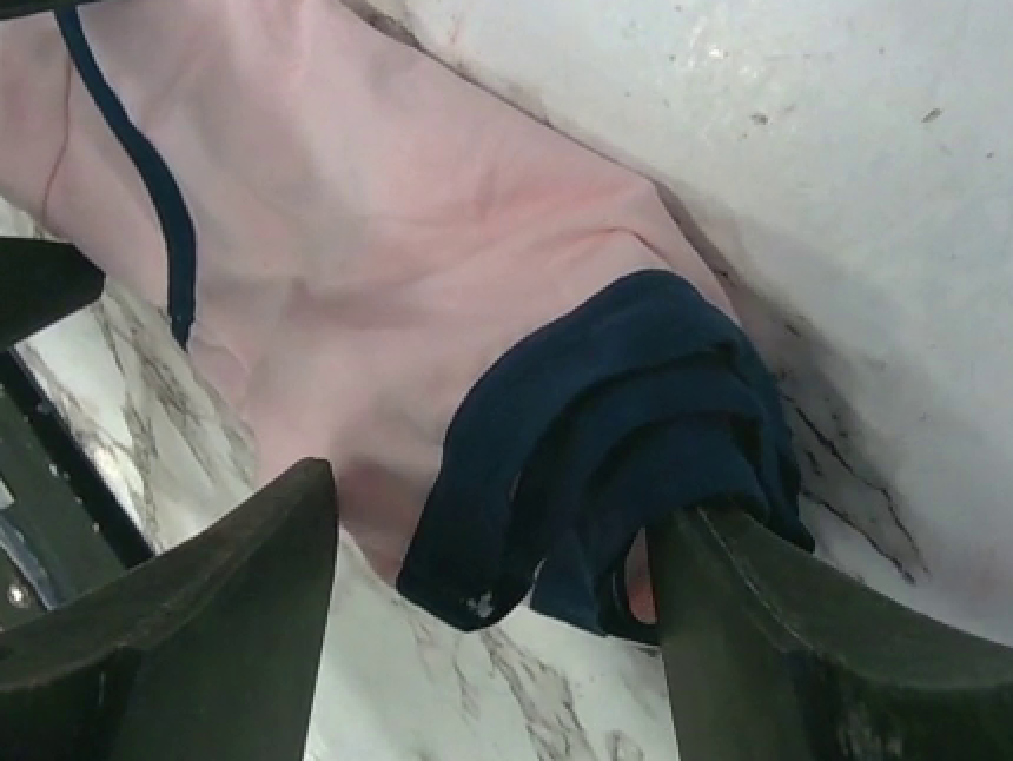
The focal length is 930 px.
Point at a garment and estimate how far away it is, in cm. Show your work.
Location: (411, 279)
Edge pixels: (263, 475), (489, 94)
Span in pixels = sqrt((489 - 263)^2 + (475 - 94)^2) = 443 px
Real span: about 7.9 cm
Depth = focal length * real span / span in pixels = 930 * 7.9 / 443 = 16.6 cm
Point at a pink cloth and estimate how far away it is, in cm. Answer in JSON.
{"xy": [394, 222], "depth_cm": 15.9}
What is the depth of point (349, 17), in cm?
16.4
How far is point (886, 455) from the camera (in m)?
0.14
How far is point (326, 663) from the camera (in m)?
0.25
